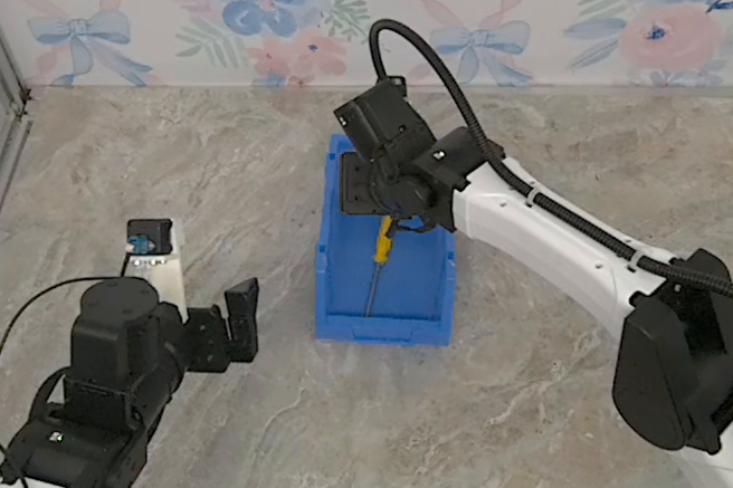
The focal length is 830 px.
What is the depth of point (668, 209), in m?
1.092
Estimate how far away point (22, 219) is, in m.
1.092
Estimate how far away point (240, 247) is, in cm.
105.8
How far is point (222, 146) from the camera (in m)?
1.160
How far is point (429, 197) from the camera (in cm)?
70.5
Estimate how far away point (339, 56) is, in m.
1.217
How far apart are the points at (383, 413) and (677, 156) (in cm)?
55.3
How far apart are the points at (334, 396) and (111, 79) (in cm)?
61.0
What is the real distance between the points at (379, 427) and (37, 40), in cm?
72.8
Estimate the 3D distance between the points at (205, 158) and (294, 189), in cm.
14.1
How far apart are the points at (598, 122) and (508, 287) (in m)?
0.315
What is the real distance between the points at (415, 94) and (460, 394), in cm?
46.8
